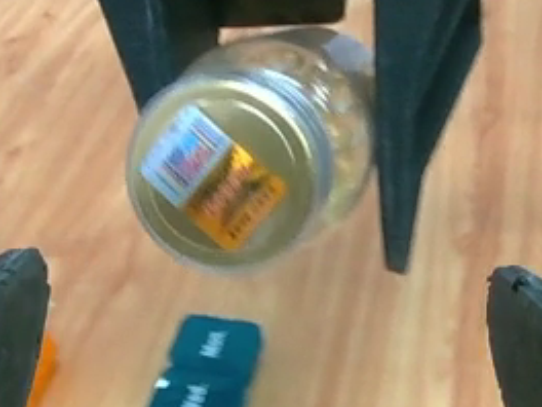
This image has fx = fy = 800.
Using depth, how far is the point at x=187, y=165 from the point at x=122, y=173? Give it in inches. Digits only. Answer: 13.9
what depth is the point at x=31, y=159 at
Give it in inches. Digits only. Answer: 20.4
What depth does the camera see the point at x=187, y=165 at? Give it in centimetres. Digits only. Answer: 15.3
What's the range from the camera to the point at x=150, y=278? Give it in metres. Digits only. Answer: 0.432
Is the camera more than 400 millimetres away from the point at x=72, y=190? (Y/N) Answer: Y
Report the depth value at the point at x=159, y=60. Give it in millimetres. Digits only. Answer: 194
